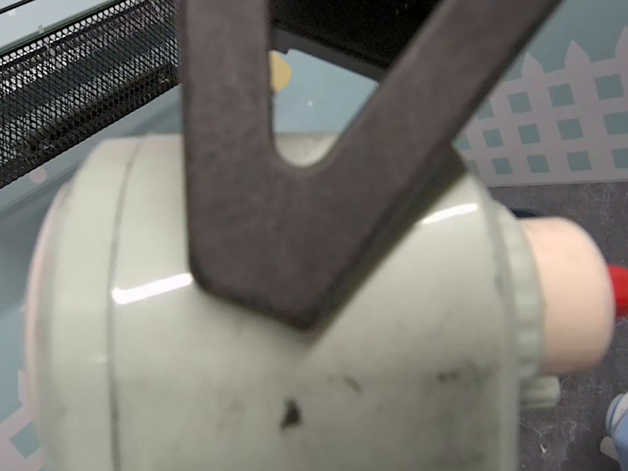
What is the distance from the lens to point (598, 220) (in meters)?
0.568

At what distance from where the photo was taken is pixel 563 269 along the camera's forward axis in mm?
65

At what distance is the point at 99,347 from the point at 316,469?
0.025m

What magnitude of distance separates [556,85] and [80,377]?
76.7cm

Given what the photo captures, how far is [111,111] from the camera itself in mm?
452

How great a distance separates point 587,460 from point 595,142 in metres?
0.474

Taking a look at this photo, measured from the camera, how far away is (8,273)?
521mm

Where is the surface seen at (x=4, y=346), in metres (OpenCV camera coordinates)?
(-0.346, 0.115, 0.518)

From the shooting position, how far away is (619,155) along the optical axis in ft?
2.220

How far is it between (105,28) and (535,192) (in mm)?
577

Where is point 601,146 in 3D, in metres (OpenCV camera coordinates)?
(0.399, -0.119, 0.685)

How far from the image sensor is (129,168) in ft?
0.192

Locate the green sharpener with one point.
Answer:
[301,430]

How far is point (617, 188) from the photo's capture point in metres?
0.604

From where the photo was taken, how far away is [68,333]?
0.157ft
